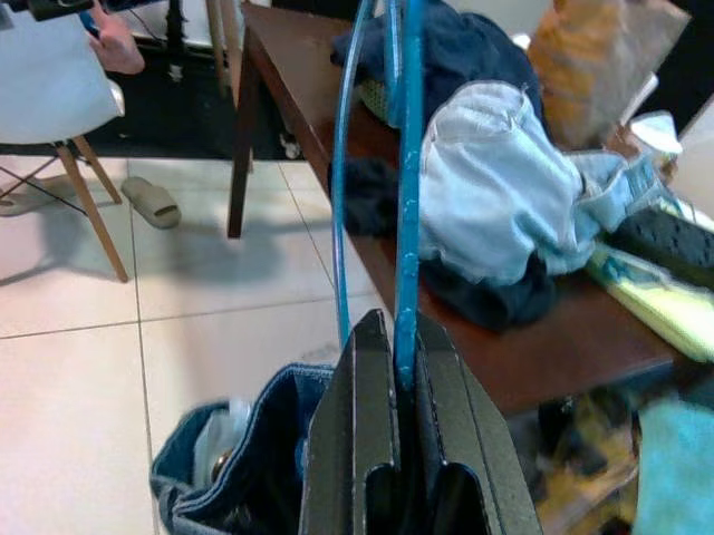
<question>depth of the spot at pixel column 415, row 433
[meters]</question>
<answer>0.076 m.</answer>
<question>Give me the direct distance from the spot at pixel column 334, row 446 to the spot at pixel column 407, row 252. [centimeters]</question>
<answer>It comes to 3.9 cm.</answer>
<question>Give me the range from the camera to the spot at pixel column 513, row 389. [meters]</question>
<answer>Approximately 0.366 m.</answer>
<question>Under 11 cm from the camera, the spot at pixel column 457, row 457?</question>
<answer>yes</answer>
